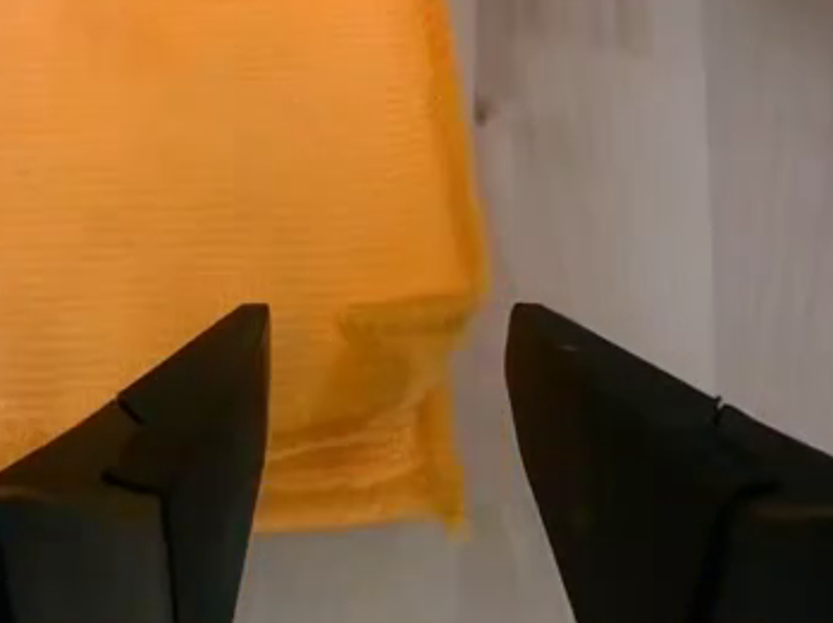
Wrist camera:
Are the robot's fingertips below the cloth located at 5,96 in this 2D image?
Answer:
yes
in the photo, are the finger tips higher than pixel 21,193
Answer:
no
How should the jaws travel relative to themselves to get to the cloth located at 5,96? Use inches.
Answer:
2.4 inches left; 1.2 inches up; 1.2 inches forward
